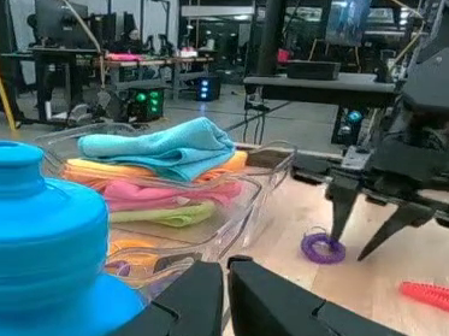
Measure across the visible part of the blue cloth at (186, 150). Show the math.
True size ≈ 14.0 cm
Edge pixels: (107, 163), (233, 143)
Size in the image = √((233 - 107)² + (163 - 143)²) = 128 px
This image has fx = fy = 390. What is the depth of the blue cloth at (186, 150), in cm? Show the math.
Distance = focal length · true size / size in the image = 390 · 14.0 / 128 = 42.7 cm
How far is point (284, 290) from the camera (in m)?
0.079
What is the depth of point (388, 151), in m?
0.361
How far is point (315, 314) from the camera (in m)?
0.067
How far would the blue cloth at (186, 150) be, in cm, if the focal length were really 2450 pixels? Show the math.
Distance = focal length · true size / size in the image = 2450 · 14.0 / 128 = 268.0 cm
